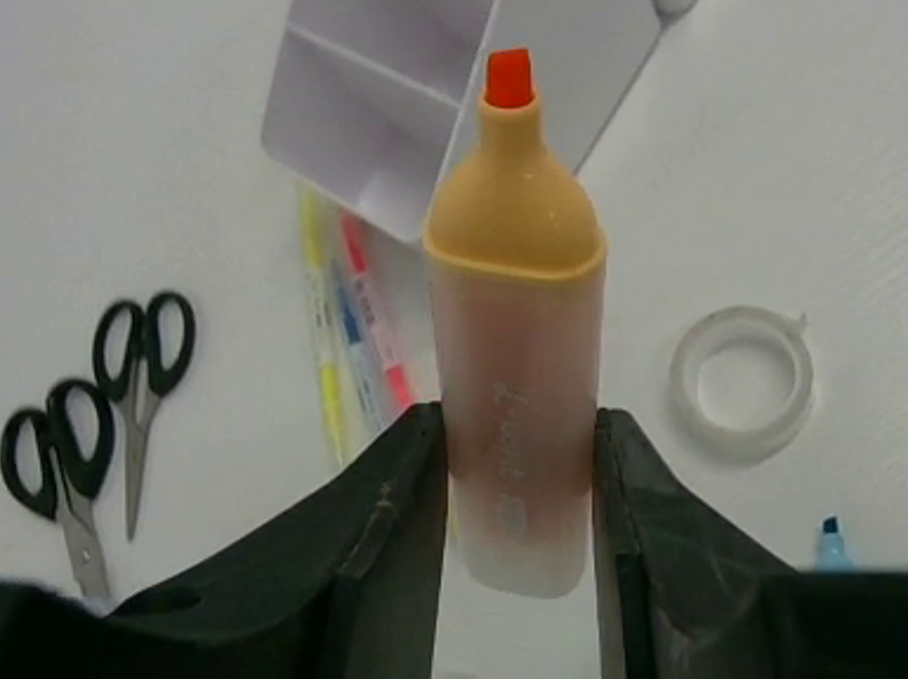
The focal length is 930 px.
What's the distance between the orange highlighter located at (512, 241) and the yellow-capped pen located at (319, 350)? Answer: 313 millimeters.
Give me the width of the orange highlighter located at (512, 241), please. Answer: 22 millimeters.
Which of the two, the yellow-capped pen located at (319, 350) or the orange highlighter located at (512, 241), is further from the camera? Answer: The yellow-capped pen.
